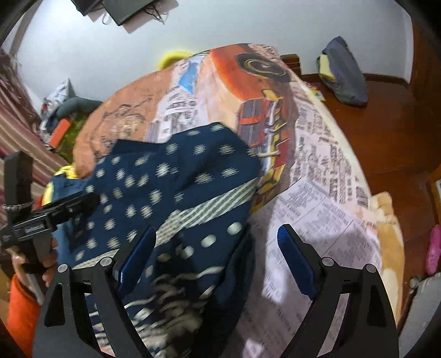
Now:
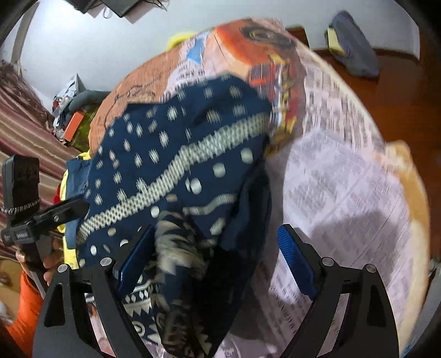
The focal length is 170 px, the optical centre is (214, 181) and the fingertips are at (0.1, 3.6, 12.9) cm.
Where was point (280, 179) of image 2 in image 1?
[265, 236]
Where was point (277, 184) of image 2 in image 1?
[262, 240]
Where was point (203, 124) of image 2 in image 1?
[193, 185]
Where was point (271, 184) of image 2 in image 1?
[256, 243]
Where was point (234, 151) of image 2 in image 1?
[222, 220]
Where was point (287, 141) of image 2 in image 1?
[274, 191]
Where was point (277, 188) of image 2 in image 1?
[262, 245]
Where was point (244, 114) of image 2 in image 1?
[234, 175]
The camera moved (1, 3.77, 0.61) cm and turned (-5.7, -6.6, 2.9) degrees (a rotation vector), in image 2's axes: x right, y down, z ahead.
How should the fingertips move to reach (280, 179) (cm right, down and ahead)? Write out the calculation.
Same point in image 1: (265, 236)
Lens distortion: too large to triangulate
Depth by eye ≈ 15.4 cm
Right of the camera ≈ 6.3 cm
Down from the camera ≈ -0.2 cm
From the fingertips = (right, down, depth) - fingertips = (6.3, -0.2, 15.4) - (0.1, 3.6, 12.9) = (6.2, -3.8, 2.5) cm
If I closed now, would that point be between the fingertips? no
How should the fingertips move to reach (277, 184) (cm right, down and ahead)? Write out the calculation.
Same point in image 1: (262, 240)
Lens distortion: too large to triangulate
Depth by eye ≈ 15.3 cm
Right of the camera ≈ 5.9 cm
Down from the camera ≈ 0.2 cm
From the fingertips = (right, down, depth) - fingertips = (5.9, 0.2, 15.3) - (0.1, 3.6, 12.9) = (5.8, -3.4, 2.4) cm
If I closed now, would that point be between the fingertips? no
